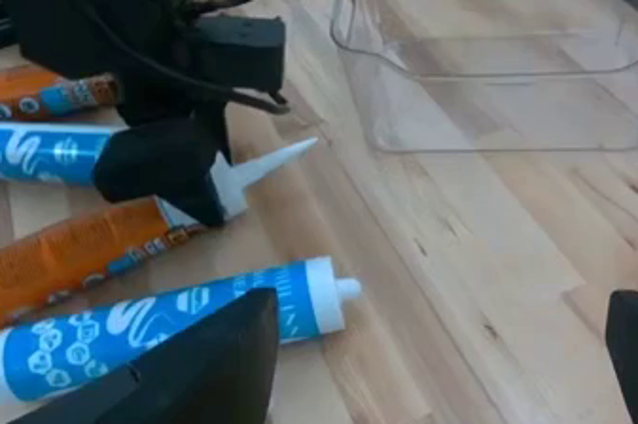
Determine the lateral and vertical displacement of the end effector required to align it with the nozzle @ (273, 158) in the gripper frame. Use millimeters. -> left: 99mm / down: 81mm
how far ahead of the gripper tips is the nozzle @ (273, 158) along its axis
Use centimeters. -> around 37.1cm
